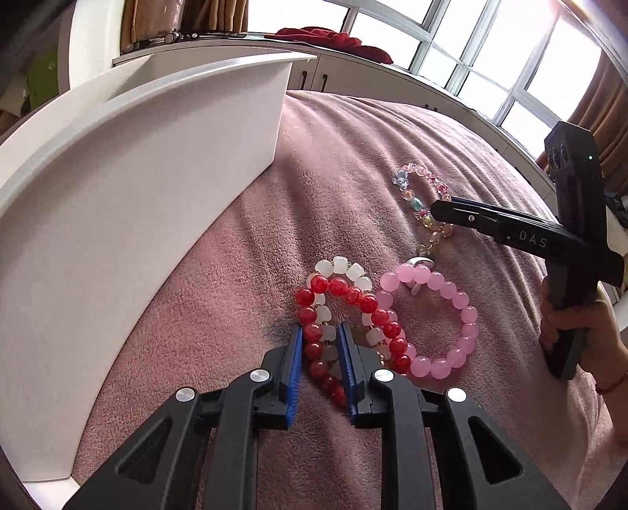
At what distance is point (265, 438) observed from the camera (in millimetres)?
83

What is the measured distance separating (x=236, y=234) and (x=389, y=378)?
0.381 ft

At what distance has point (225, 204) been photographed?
14.4 cm

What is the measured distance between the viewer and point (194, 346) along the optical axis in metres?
0.097

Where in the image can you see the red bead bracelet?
(345, 292)

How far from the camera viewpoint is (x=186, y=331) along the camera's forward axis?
0.100 metres

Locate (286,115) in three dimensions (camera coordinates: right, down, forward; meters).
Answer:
(-0.035, -0.182, 0.238)

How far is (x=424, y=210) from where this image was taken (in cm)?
19.1

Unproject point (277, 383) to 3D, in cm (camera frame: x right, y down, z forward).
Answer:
(-1.4, 3.9, 7.6)

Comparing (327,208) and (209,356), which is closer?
(209,356)

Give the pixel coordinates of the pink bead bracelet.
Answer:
(428, 317)

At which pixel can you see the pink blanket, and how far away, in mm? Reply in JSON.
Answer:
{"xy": [337, 164], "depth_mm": 200}

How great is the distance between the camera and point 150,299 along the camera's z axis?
0.338 feet

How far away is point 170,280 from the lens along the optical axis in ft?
0.375

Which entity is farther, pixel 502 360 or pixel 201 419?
pixel 502 360

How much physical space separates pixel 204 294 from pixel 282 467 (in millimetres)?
91

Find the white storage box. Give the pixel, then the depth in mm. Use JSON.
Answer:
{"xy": [129, 219], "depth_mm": 67}

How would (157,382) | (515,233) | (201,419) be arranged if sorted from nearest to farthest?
1. (201,419)
2. (157,382)
3. (515,233)

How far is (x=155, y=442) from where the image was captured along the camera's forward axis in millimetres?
44

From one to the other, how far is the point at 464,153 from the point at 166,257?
0.404 metres

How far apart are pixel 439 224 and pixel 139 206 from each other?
0.206 meters

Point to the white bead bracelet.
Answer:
(342,268)
